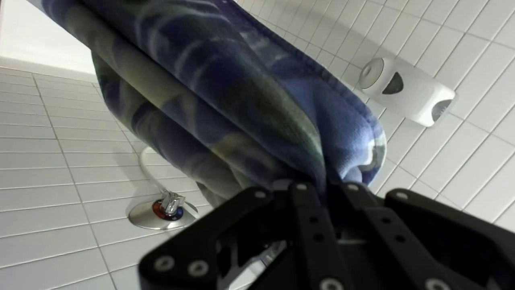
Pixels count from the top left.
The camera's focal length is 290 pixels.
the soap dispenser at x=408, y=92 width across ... 5.6in
